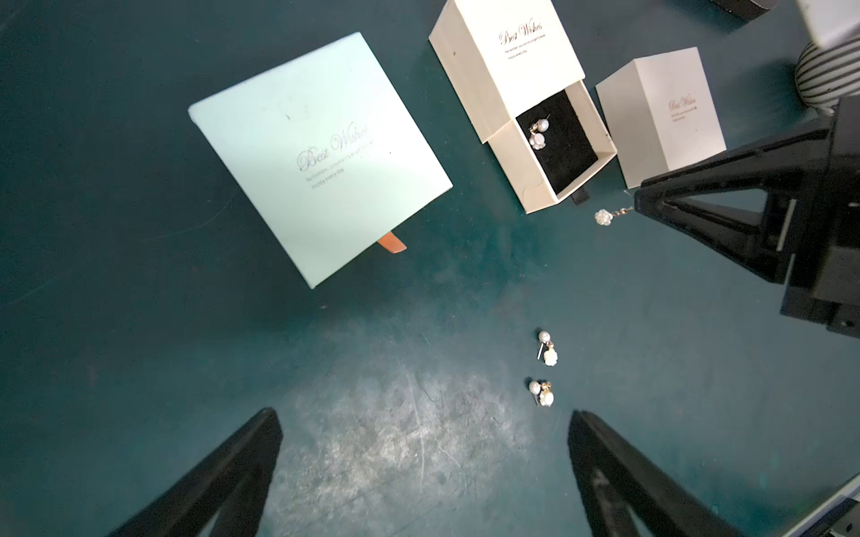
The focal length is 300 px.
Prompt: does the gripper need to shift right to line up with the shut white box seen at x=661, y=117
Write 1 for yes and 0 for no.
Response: 1

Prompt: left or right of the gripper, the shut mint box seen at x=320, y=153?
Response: left

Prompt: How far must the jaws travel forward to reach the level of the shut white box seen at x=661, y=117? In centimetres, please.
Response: 20.1 cm

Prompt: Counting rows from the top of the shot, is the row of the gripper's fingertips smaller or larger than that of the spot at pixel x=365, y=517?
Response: smaller

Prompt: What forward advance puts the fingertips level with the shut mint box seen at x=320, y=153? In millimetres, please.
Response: 85 mm

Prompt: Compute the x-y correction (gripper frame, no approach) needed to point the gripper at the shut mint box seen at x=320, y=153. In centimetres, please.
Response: left: 4.9 cm, then up: 6.7 cm

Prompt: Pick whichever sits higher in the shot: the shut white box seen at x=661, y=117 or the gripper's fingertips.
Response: the shut white box seen at x=661, y=117

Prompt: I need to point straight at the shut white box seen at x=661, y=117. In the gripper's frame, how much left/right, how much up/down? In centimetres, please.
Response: right: 18.8 cm, then up: 7.7 cm

